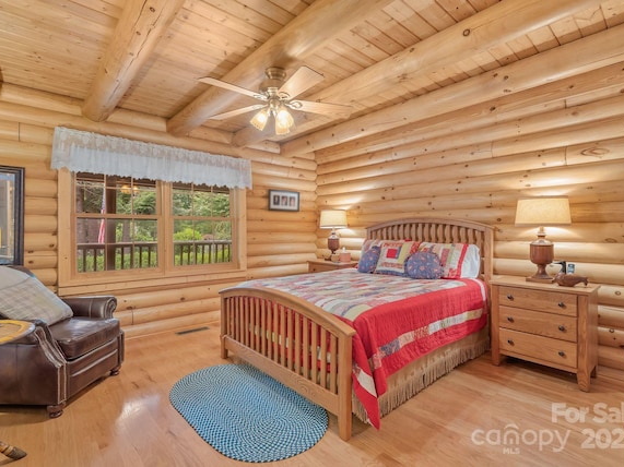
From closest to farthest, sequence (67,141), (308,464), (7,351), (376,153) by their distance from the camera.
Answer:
(308,464), (7,351), (67,141), (376,153)

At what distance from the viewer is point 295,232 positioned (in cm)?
546

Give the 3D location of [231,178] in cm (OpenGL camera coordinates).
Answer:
(-110, 75, -460)

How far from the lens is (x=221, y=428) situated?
2.14 meters

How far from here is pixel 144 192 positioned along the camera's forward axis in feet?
13.5

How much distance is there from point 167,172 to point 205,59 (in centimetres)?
176

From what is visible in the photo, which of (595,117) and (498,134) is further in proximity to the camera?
(498,134)

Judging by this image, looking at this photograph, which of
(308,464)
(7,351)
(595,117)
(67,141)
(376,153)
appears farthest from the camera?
(376,153)

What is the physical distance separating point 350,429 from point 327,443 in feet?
0.53

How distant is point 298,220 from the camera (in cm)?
551

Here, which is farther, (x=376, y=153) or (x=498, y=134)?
(x=376, y=153)

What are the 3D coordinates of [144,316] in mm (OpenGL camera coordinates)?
(-1947, -974, -3957)

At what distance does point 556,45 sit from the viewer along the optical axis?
250 cm

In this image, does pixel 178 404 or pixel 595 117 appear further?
pixel 595 117

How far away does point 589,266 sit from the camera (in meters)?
3.00

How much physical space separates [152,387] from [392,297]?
2013 mm

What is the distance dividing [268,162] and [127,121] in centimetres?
191

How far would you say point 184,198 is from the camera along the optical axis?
4.43 m

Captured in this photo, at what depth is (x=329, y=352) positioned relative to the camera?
2196 mm

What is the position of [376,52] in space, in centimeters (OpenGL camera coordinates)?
(50, 140, -262)

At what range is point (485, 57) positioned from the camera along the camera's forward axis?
106 inches

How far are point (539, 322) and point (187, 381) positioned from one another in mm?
2937

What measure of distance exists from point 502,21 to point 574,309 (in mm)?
2152
